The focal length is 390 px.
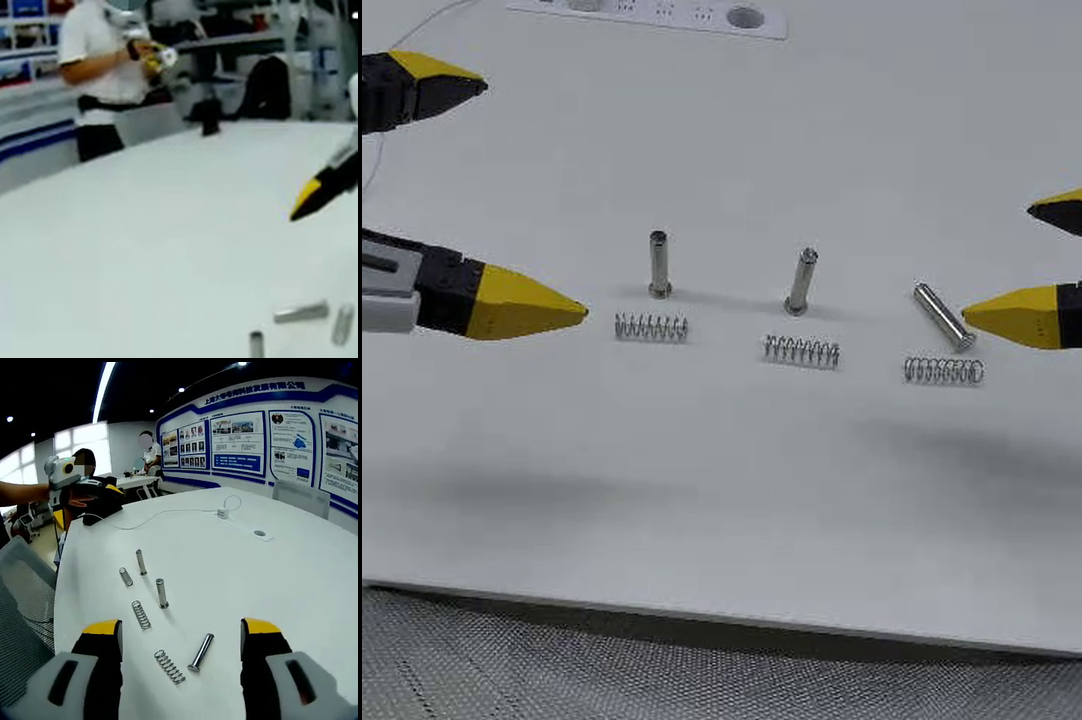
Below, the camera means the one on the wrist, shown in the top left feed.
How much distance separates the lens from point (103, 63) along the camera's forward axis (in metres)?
1.587

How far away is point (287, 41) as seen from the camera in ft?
7.013

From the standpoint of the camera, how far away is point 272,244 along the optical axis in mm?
552

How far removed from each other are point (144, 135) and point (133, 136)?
0.070 meters

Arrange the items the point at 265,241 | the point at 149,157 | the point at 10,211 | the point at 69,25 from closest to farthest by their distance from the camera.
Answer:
1. the point at 265,241
2. the point at 10,211
3. the point at 149,157
4. the point at 69,25

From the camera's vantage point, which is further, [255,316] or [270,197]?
[270,197]

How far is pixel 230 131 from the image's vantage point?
1653 millimetres

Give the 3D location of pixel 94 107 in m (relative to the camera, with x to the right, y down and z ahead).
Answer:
(-0.376, -0.324, 1.694)

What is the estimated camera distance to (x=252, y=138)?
1.438 m

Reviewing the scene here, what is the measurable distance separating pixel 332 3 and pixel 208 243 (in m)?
3.367

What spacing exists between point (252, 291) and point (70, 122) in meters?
2.482

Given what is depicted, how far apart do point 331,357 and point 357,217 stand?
0.355 m

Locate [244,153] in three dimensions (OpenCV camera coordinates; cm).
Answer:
(20.2, -8.1, 118.3)

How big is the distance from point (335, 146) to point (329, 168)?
34.56 inches

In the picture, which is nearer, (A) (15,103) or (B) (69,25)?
(B) (69,25)

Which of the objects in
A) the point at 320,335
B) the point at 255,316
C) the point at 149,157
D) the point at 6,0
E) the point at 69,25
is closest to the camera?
the point at 320,335

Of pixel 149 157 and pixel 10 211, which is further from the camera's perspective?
pixel 149 157

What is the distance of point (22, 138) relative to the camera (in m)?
2.395

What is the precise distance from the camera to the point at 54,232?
721mm

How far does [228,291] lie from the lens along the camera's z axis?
447 mm

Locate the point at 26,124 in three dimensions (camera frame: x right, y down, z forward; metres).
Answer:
(-0.997, -0.380, 2.410)

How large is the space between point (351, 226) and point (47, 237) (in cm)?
53.7

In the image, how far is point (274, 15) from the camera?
2213 millimetres
